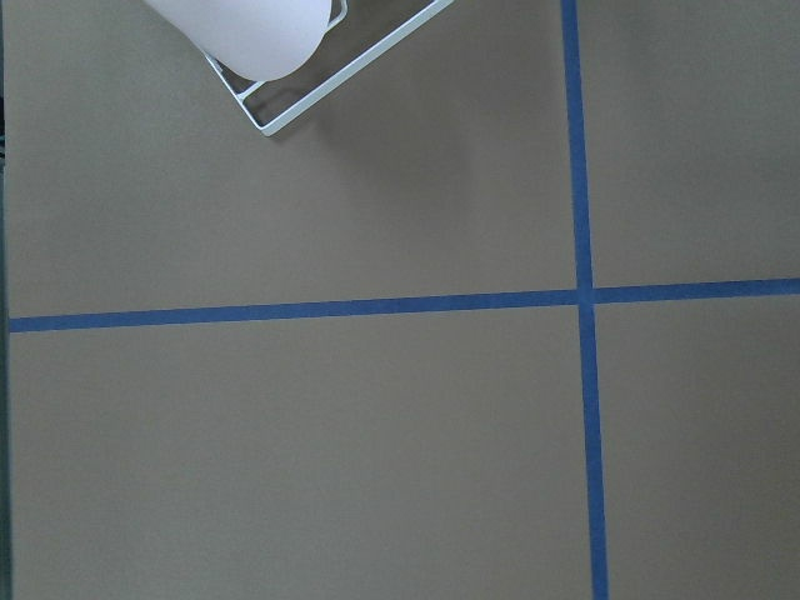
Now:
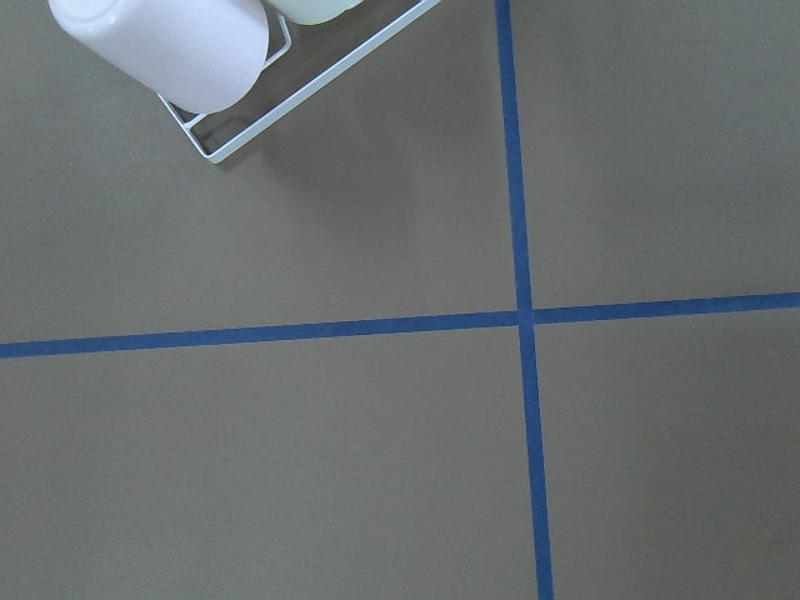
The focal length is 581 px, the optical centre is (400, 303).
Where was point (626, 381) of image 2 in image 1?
[691, 365]
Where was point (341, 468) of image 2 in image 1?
[393, 446]
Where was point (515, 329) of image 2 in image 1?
[575, 309]
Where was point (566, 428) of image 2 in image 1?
[626, 411]
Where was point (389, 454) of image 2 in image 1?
[441, 434]
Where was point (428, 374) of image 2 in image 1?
[482, 353]
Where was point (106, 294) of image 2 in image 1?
[158, 266]
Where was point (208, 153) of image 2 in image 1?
[261, 124]
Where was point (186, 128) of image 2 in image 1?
[240, 99]
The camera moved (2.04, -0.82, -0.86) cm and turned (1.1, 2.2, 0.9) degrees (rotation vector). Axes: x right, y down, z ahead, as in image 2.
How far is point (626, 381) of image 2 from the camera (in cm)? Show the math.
Match in image 1: (691, 365)
Lens distortion: small
With the camera's turn undone = (691, 365) rotated by (-1.1, -2.2, -0.9) degrees = (665, 371)
Disparity in x = 665 - 626 = 39 px
Pixels from centre = 665 - 400 = 265 px
Depth = (focal length * move right - pixels from centre * move ahead) / disparity = (581 * 2.04 - 265 * (-0.86)) / 39 = (1185.24 - (-227.9)) / 39 = 1413.14 / 39 = 36.2 cm
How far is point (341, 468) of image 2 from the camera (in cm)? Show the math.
Match in image 1: (393, 446)
Lens distortion: small
With the camera's turn undone = (393, 446) rotated by (-1.1, -2.2, -0.9) degrees = (373, 458)
Disparity in x = 373 - 341 = 32 px
Pixels from centre = 373 - 400 = -27 px
Depth = (focal length * move right - pixels from centre * move ahead) / disparity = (581 * 2.04 - (-27) * (-0.86)) / 32 = (1185.24 - 23.22) / 32 = 1162.02 / 32 = 36.3 cm
